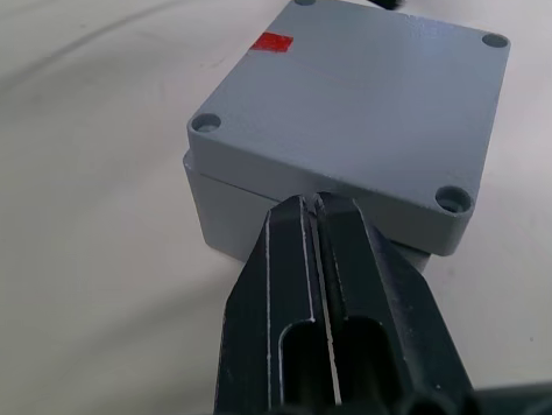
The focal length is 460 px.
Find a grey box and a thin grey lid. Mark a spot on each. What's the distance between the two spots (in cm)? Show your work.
Grey box: pixel (214, 199), depth ≈ 12.6 cm
Thin grey lid: pixel (367, 83), depth ≈ 12.2 cm
Difference across the image ≈ 5.2 cm
Depth difference = 12.6 − 12.2 = 0.4 cm
Total distance = √(difference across the image² + depth difference²) = √(5.2² + 0.4²) = 5.2 cm
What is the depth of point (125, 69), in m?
0.21
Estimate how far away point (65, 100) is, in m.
0.20
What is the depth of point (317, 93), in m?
0.12
